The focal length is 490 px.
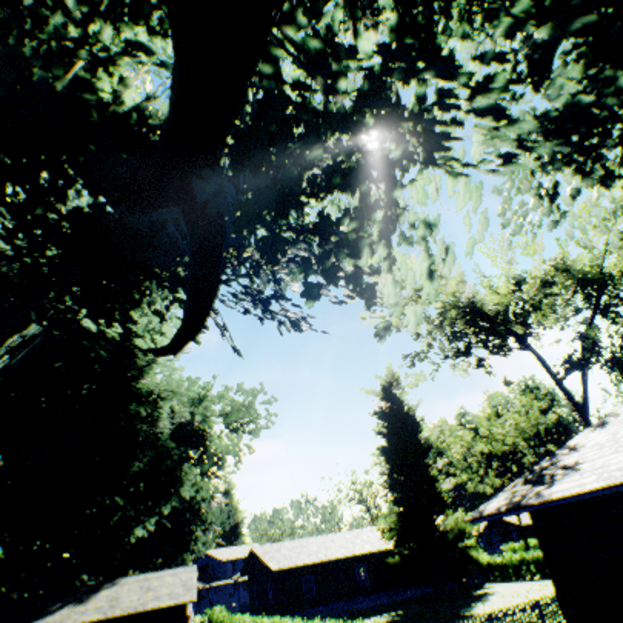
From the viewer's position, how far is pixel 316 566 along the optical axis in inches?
1628

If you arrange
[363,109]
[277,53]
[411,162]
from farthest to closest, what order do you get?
1. [411,162]
2. [363,109]
3. [277,53]

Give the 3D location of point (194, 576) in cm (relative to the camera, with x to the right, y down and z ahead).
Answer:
(-836, 1893, 3472)

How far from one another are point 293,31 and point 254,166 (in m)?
1.86

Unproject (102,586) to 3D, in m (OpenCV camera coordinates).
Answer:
(-14.85, 19.54, 34.48)

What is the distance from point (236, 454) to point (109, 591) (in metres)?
13.6

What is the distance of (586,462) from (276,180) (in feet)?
27.0

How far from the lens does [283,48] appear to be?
586 cm

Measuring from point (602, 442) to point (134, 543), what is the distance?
166 feet

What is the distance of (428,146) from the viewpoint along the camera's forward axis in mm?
8446

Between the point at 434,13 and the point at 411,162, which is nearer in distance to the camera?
the point at 411,162

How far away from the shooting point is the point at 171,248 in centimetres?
1074

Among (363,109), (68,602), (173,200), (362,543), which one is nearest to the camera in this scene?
(173,200)

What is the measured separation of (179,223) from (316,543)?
41405 millimetres

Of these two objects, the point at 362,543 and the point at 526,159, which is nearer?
the point at 526,159

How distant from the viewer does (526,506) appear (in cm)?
918

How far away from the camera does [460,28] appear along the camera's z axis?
917 centimetres

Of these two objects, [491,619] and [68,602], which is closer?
[491,619]

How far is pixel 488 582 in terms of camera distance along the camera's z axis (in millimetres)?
45591

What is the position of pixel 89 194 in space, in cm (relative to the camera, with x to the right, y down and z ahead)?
(-393, -208, 885)

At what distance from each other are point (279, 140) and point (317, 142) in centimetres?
70

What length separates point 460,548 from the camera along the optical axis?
131ft

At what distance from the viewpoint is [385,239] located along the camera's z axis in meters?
8.58
